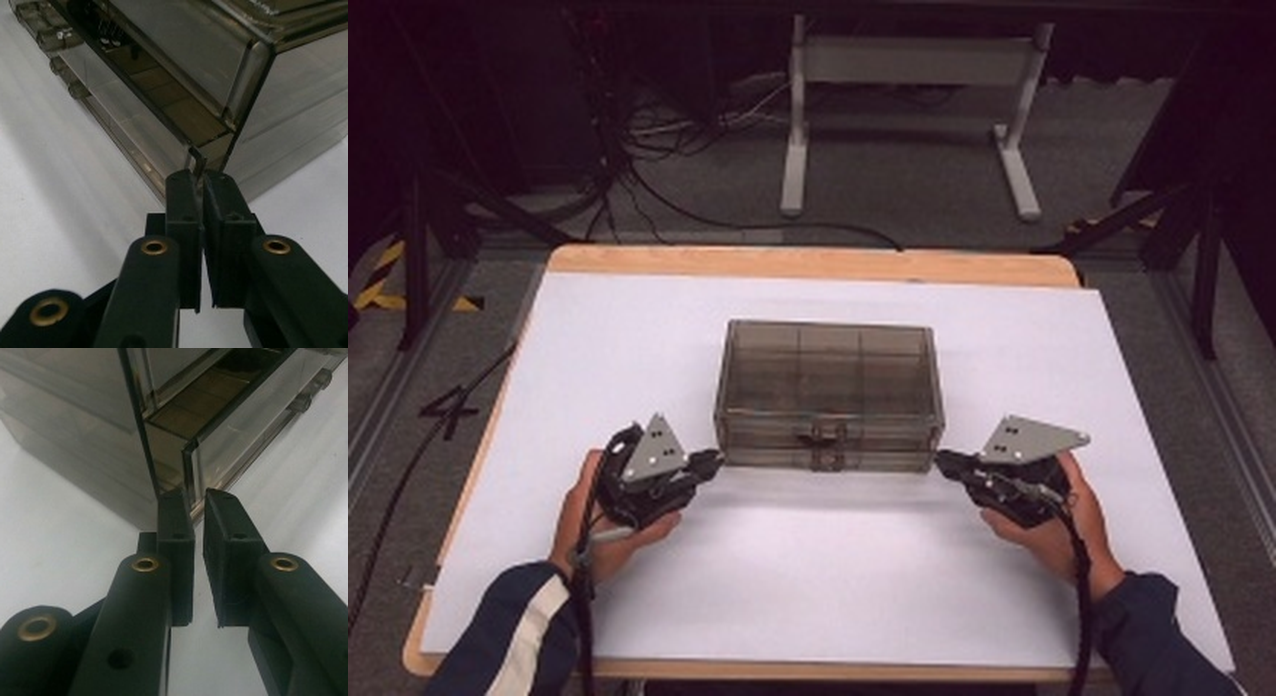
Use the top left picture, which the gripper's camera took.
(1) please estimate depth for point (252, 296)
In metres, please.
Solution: 0.070 metres
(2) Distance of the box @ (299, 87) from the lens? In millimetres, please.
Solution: 97 millimetres
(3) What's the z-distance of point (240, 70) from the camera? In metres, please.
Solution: 0.084 metres
